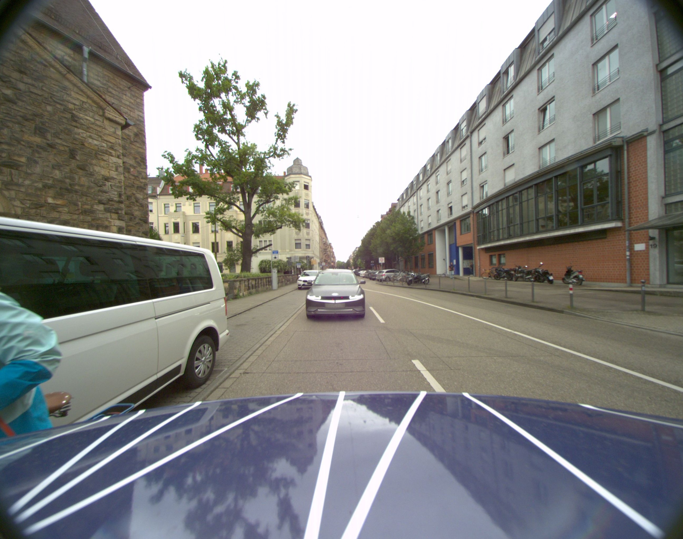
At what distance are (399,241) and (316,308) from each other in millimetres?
38430

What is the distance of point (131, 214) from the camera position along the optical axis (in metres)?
11.1

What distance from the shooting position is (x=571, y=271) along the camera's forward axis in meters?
14.1

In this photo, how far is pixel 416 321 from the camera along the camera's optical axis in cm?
766

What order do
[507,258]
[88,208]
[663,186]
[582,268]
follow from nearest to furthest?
[88,208]
[663,186]
[582,268]
[507,258]

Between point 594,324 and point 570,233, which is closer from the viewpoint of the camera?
point 594,324

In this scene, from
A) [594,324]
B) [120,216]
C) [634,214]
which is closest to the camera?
[594,324]

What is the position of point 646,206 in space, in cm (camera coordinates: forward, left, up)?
(1110, -1406, 301)

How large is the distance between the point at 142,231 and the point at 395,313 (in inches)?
488

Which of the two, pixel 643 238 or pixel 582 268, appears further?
pixel 582 268

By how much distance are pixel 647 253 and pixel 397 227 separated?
86.9 ft

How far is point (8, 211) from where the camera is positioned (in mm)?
6135

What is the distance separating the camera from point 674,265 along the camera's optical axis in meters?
10.8

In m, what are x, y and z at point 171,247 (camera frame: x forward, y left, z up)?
(42.20, 30.19, 4.31)

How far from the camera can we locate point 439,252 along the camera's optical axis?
118 feet

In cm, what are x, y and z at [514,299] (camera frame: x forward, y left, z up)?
(1142, -818, -130)

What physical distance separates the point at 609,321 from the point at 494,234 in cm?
1561

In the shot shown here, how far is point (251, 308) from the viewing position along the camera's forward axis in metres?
10.6

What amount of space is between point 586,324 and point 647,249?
28.0 ft

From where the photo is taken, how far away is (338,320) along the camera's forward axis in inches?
313

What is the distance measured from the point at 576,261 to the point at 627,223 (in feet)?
10.7

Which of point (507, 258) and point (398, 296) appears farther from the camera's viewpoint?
point (507, 258)

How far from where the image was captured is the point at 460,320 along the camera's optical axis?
779cm
